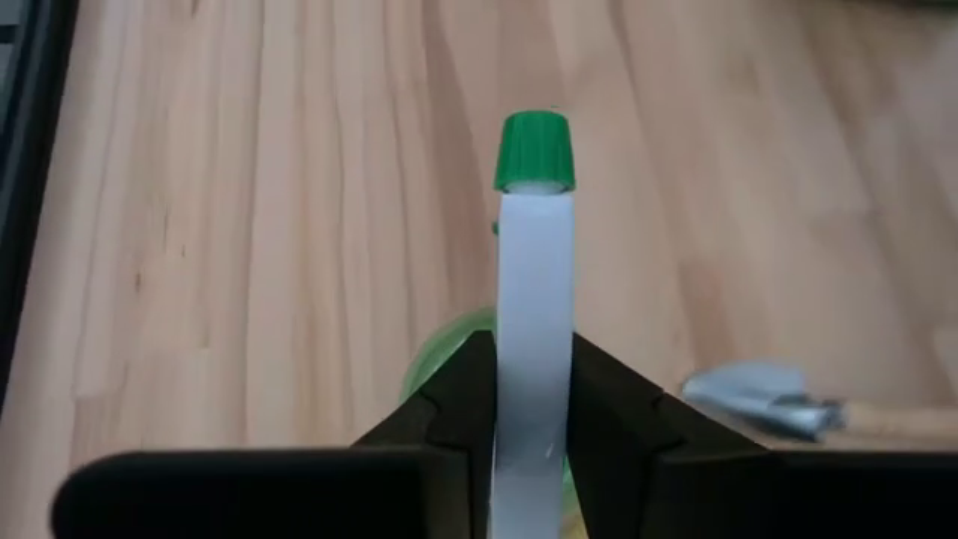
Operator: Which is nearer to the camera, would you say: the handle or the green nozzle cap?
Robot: The green nozzle cap
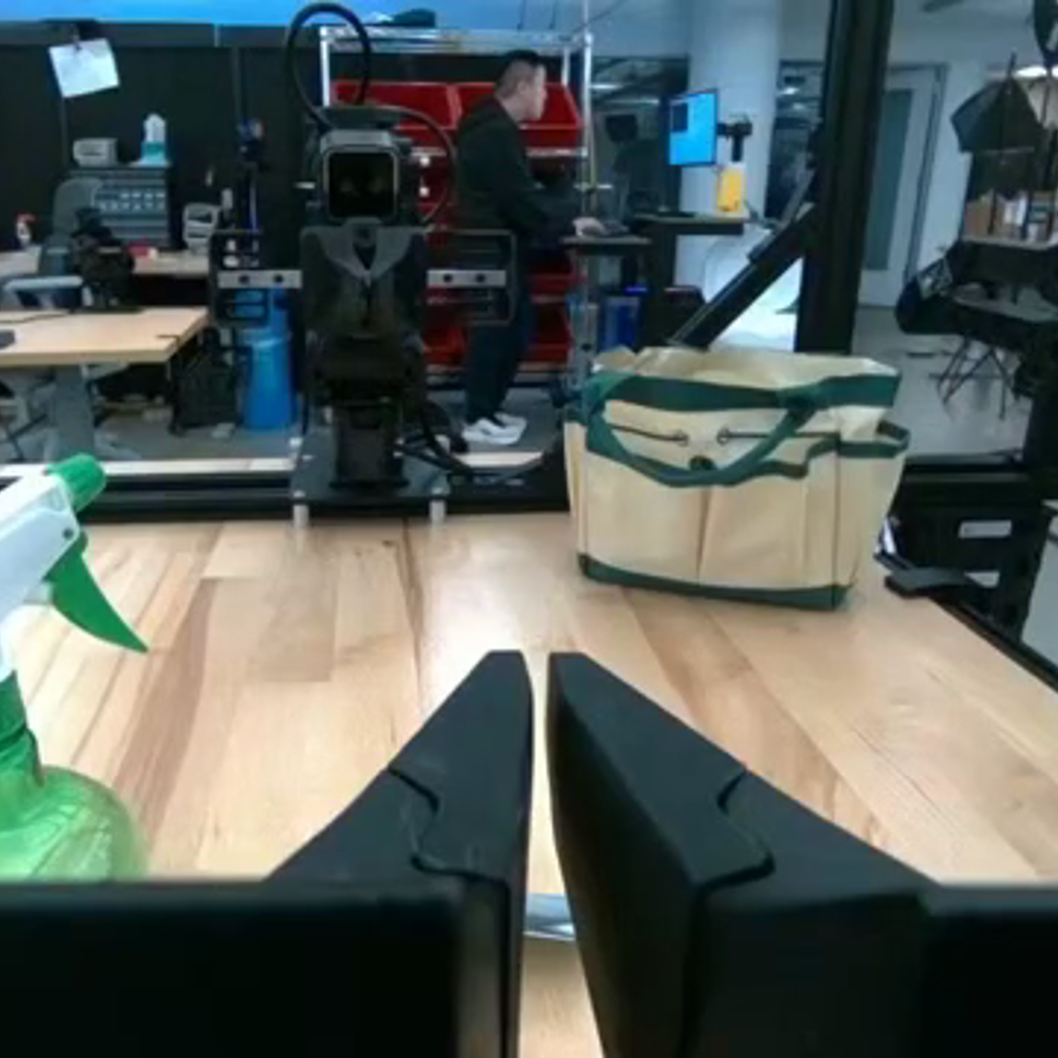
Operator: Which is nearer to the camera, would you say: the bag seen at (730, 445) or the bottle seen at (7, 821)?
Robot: The bottle
